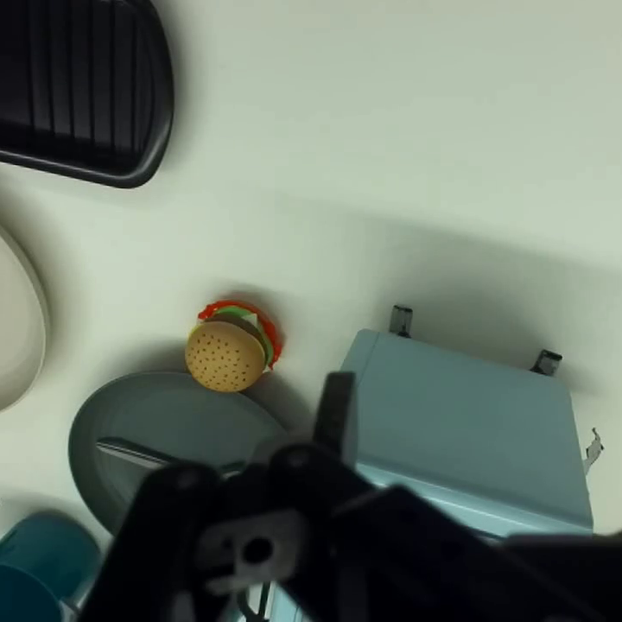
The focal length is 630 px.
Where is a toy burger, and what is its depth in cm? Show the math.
Pixel: (231, 351)
Endpoints: (196, 379), (263, 313)
Size in pixels = √((263 − 196)² + (379 − 313)²) = 94 px
Actual size ≈ 8.0 cm
Depth = focal length × actual size / size in pixels = 630 × 8.0 / 94 = 53.6 cm
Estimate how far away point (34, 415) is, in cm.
66.2
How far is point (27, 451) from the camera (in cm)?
68.4
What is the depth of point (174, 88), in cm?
50.3
